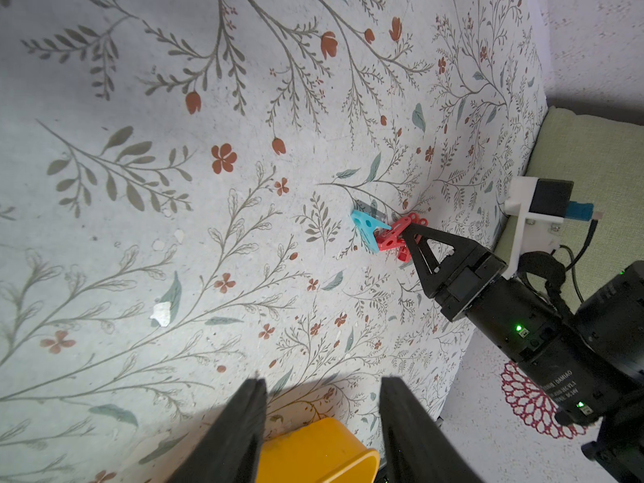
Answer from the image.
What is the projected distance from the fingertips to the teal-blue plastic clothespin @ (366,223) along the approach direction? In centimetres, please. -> 17.1 cm
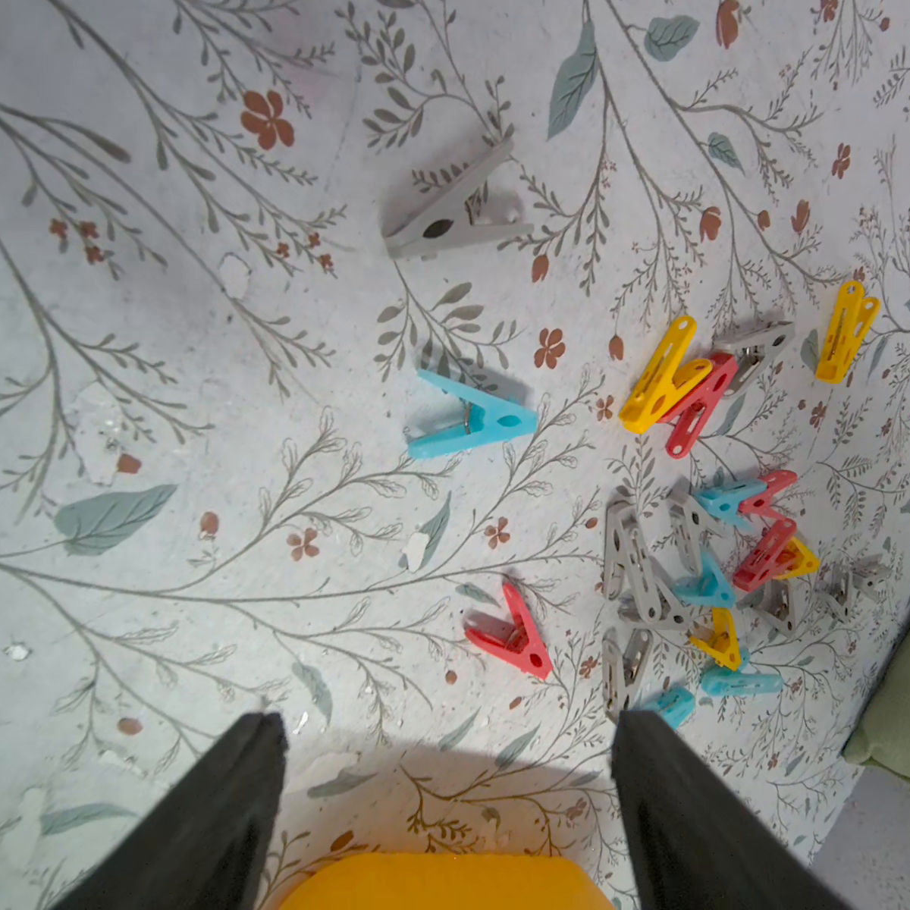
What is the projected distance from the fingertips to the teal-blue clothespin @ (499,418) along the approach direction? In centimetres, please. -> 12.0 cm
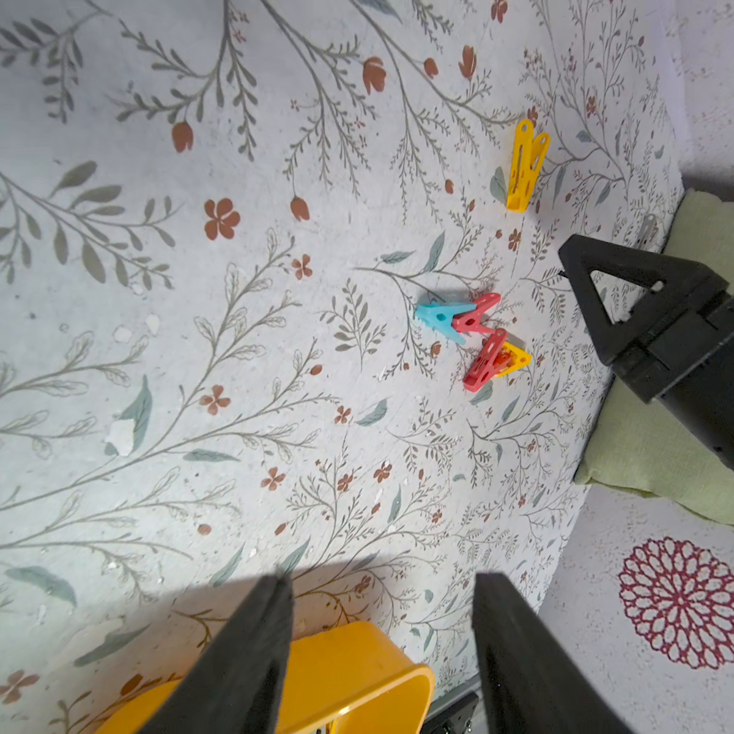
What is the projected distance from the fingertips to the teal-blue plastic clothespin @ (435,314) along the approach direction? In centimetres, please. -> 19.6 cm
